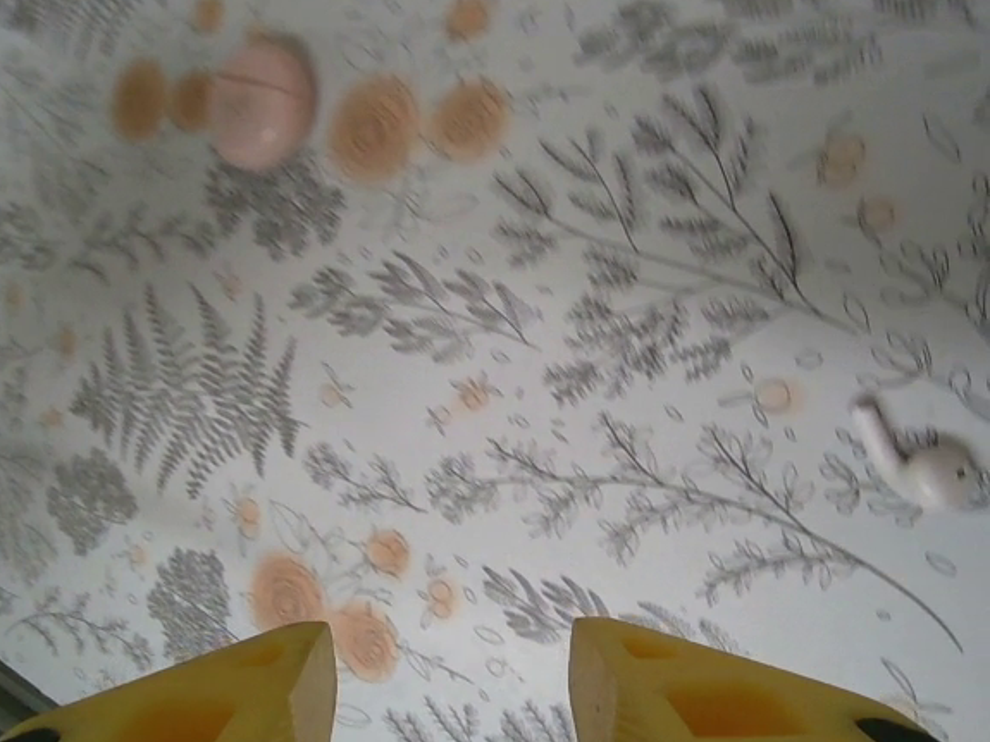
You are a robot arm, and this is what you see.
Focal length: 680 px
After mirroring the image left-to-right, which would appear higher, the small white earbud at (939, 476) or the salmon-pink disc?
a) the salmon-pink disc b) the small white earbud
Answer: a
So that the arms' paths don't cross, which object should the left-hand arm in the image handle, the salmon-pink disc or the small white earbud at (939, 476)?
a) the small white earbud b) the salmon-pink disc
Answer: b
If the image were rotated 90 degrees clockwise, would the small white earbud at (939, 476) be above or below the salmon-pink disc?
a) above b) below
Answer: b
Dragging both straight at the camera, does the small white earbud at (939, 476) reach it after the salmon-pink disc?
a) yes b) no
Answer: b
